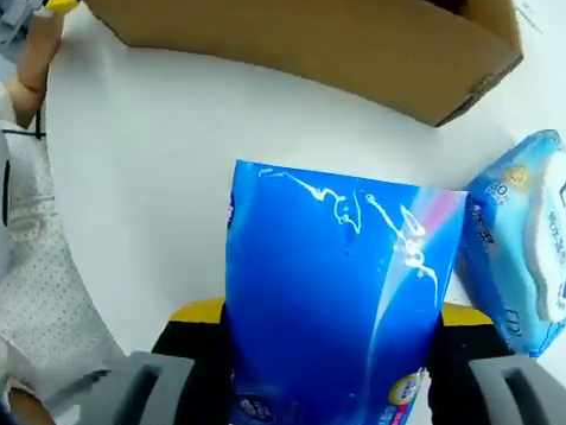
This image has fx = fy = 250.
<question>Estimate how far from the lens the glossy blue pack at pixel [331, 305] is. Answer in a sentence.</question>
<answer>The z-distance from the camera to the glossy blue pack at pixel [331, 305] is 7.7 cm.</answer>
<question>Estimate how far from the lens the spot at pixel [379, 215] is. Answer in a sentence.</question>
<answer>The z-distance from the camera to the spot at pixel [379, 215] is 7.7 cm.</answer>
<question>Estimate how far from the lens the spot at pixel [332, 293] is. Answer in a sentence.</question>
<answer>The z-distance from the camera to the spot at pixel [332, 293] is 7.7 cm.</answer>
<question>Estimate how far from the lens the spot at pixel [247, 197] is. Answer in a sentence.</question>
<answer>The z-distance from the camera to the spot at pixel [247, 197] is 8.8 cm.</answer>
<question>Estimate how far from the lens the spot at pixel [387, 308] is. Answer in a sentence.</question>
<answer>The z-distance from the camera to the spot at pixel [387, 308] is 7.3 cm.</answer>
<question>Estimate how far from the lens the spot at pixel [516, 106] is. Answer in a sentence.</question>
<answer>The z-distance from the camera to the spot at pixel [516, 106] is 12.8 cm.</answer>
